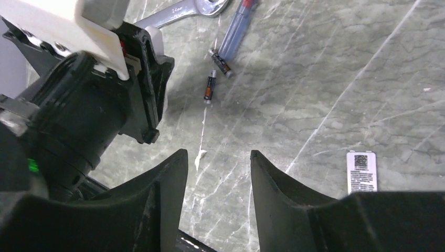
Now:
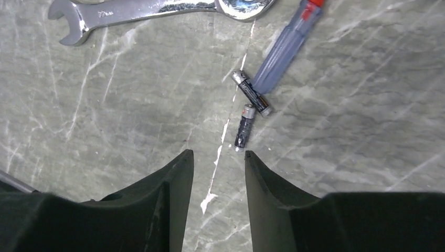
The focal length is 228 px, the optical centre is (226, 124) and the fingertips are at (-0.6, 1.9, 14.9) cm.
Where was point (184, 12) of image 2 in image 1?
[180, 19]
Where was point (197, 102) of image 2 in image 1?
[189, 77]
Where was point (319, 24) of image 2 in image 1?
[257, 9]
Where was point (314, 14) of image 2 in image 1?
[251, 2]
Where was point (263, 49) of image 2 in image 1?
[226, 32]
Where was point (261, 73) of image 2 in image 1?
[222, 45]
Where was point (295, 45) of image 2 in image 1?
[242, 24]
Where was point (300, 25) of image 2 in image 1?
[243, 10]
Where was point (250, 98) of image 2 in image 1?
[219, 66]
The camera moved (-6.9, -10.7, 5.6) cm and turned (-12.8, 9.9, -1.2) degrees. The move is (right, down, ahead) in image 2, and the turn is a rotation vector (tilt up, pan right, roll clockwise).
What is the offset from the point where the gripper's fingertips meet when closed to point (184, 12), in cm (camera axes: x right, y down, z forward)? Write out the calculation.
Same point in image 1: (180, 19)
Lens distortion: small
Corrected for the turn = (180, 19) rotated by (12.8, -9.9, 1.2) degrees = (130, -62)
Disparity in y = -62 − 12 = -74 px
Pixels from centre = -62 − 124 = -186 px
Depth = (focal length × move down − pixels from centre × move ahead) / disparity = (228 × (-10.7) − (-186) × 5.6) / (-74) = (-2439.6 − (-1041.6)) / (-74) = -1398 / (-74) = 18.9 cm
Right of the camera = (x − centre x) × depth / focal length = (184 − 226) × 18.9 / 228 = -3.5 cm
Down from the camera = (y − centre y) × depth / focal length = (12 − 124) × 18.9 / 228 = -9.3 cm
From the fingertips = (right, down, depth) − fingertips = (-3.5, -9.3, 18.9) − (-0.6, 1.9, 14.9) = (-2.9, -11.2, 4.0) cm
Between the fingers? no
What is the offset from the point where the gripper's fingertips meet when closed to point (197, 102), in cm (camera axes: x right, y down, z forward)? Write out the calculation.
Same point in image 1: (189, 77)
Lens distortion: small
Corrected for the turn = (189, 77) rotated by (12.8, -9.9, 1.2) degrees = (144, 15)
Disparity in y = 15 − 102 = -87 px
Pixels from centre = 15 − 124 = -109 px
Depth = (focal length × move down − pixels from centre × move ahead) / disparity = (228 × (-10.7) − (-109) × 5.6) / (-87) = (-2439.6 − (-610.4)) / (-87) = -1829.2 / (-87) = 21.0 cm
Right of the camera = (x − centre x) × depth / focal length = (197 − 226) × 21.0 / 228 = -2.7 cm
Down from the camera = (y − centre y) × depth / focal length = (102 − 124) × 21.0 / 228 = -2.0 cm
From the fingertips = (right, down, depth) − fingertips = (-2.7, -2.0, 21.0) − (-0.6, 1.9, 14.9) = (-2.1, -3.9, 6.1) cm
Between the fingers? no
